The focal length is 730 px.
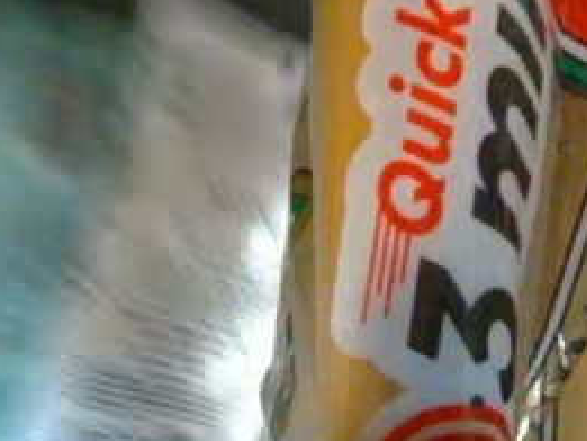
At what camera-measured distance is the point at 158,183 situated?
0.197 m

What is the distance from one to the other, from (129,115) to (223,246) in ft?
0.134

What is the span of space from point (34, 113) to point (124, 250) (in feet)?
0.135

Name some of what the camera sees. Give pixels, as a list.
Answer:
- pasta pack [421, 257]

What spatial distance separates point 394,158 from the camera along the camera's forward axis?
67 millimetres

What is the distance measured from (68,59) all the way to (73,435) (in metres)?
0.095

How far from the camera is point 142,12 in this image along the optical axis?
0.202 meters

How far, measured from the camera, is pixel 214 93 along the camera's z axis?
0.199 metres

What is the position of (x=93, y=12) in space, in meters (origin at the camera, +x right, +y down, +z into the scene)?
(-0.050, -0.053, 0.202)

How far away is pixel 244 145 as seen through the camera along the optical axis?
0.198m

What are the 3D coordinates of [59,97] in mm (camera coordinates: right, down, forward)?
(-58, -31, 199)

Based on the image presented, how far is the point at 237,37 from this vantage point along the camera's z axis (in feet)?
0.660

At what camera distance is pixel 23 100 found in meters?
0.199

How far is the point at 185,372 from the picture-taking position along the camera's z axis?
0.194 m

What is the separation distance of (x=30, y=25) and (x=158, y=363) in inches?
3.60
